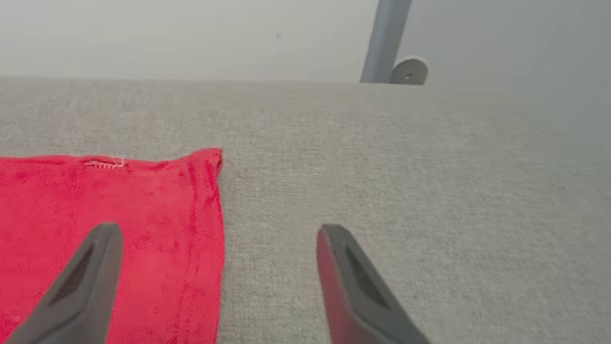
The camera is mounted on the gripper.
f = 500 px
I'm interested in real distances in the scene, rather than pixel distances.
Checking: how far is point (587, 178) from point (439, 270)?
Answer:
about 14.0 cm
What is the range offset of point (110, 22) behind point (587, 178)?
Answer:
about 16.1 cm
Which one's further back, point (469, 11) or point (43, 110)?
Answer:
point (469, 11)
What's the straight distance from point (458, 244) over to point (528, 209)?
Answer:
about 5.8 cm
